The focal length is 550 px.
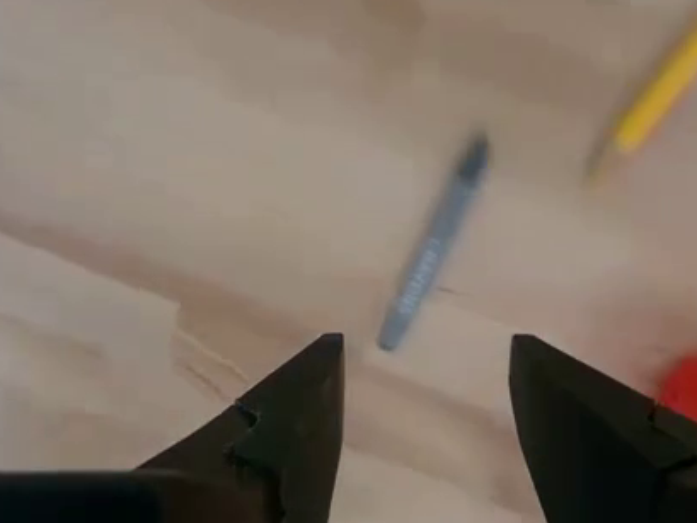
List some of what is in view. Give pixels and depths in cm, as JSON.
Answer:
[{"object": "yellow pencil", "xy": [692, 53], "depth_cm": 13.6}]

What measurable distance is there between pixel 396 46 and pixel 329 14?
21 mm

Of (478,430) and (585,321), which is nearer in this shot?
(585,321)

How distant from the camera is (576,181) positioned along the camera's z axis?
0.162m

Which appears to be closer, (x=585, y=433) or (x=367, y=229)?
(x=585, y=433)

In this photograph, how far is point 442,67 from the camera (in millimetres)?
157

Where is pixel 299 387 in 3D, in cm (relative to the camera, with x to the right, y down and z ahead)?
(-0.7, 1.8, 8.1)

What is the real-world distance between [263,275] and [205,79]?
72 millimetres

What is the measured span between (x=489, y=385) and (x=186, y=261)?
12.6cm

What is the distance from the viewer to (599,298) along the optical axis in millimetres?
179

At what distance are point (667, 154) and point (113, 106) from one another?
17.7cm

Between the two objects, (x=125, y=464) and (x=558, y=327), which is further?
(x=125, y=464)

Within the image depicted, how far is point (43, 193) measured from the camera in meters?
0.220

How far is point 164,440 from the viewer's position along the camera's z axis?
0.278 meters

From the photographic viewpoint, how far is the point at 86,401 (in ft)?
0.915

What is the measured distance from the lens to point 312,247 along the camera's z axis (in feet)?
0.653

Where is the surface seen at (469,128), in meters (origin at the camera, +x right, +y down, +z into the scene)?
(0.036, -0.040, 0.164)

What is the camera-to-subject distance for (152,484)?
3.5 cm
